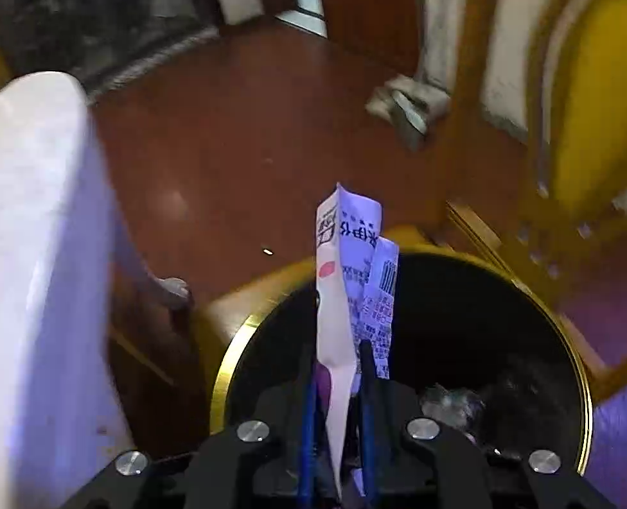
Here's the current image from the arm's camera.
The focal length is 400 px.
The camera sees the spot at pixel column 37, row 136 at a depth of 31.7 cm.
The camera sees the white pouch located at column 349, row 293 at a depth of 11.5 cm.
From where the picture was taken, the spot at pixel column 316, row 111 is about 160.2 cm away.
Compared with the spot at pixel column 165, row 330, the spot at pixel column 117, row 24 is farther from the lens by 108.8 cm.
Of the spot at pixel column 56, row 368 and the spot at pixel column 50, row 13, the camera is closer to the spot at pixel column 56, row 368.
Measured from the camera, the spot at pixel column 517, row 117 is 124.2 cm away.
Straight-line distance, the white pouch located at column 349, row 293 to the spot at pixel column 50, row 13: 291.3 cm.
